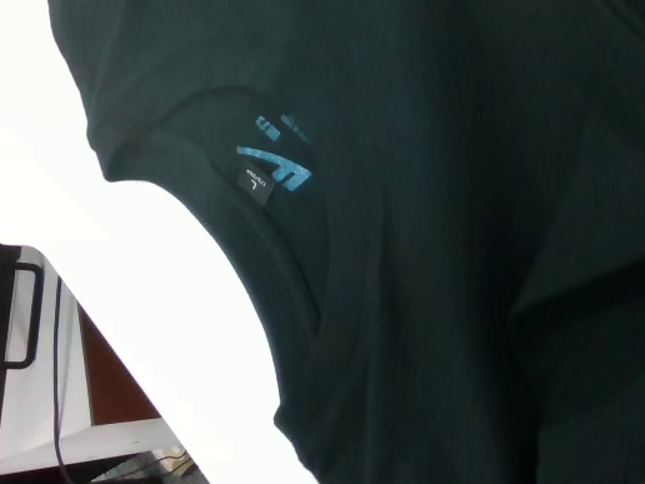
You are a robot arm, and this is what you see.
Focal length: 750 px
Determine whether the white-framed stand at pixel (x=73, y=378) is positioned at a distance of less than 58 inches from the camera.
Yes
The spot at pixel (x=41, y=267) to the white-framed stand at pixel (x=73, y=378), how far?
About 4.3 inches
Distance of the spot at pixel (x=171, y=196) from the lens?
About 13.0 inches
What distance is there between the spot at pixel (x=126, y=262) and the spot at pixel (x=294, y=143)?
About 4.4 inches
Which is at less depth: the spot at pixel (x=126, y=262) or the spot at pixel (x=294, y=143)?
The spot at pixel (x=294, y=143)
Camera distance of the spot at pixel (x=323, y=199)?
About 10.7 inches
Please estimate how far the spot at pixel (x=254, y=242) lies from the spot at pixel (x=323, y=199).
About 1.2 inches
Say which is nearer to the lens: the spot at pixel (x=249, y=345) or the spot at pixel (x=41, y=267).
The spot at pixel (x=249, y=345)
